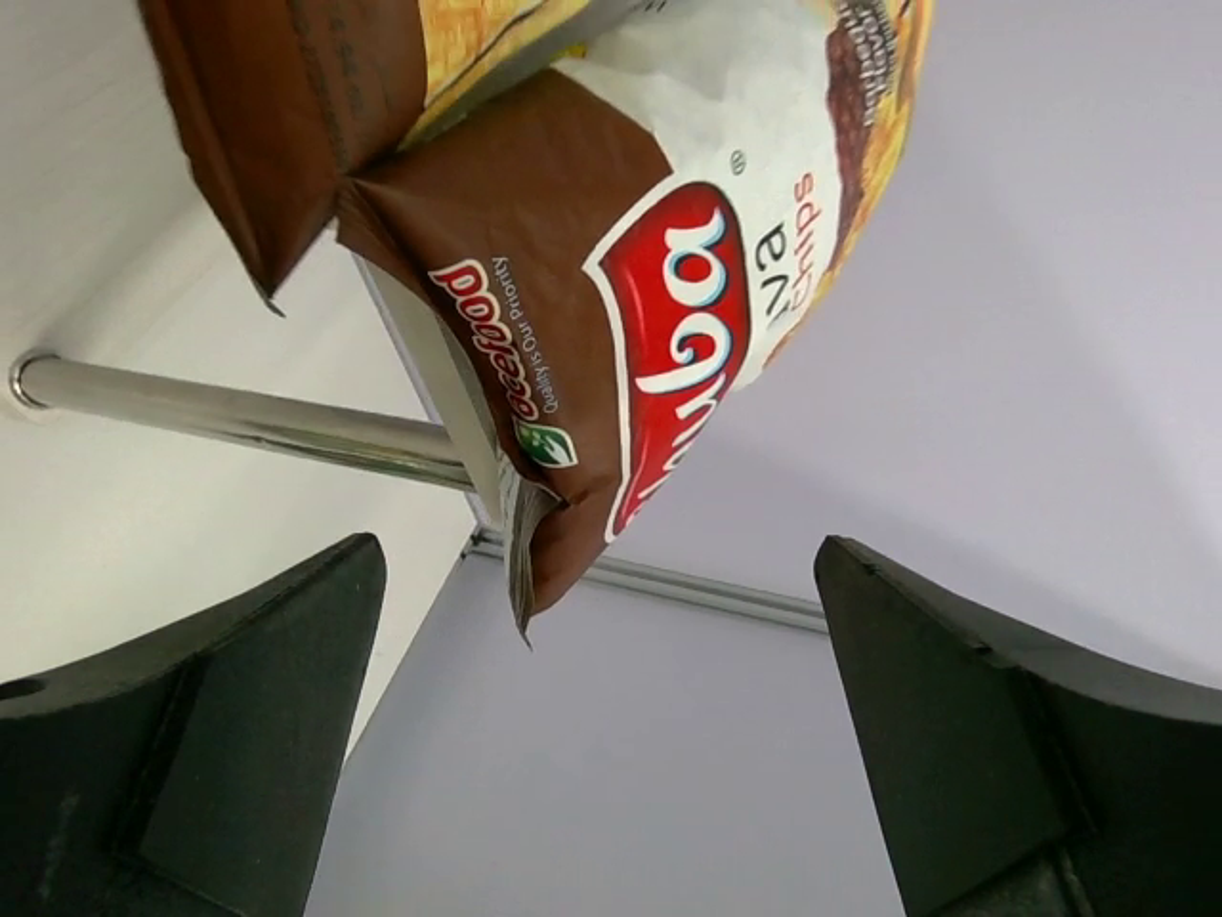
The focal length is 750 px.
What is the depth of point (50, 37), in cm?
35.9
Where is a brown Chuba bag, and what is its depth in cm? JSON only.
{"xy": [291, 94], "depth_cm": 11.6}
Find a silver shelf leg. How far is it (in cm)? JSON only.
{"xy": [396, 447], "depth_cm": 29.3}
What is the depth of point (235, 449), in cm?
58.6
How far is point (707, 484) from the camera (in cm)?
77.9
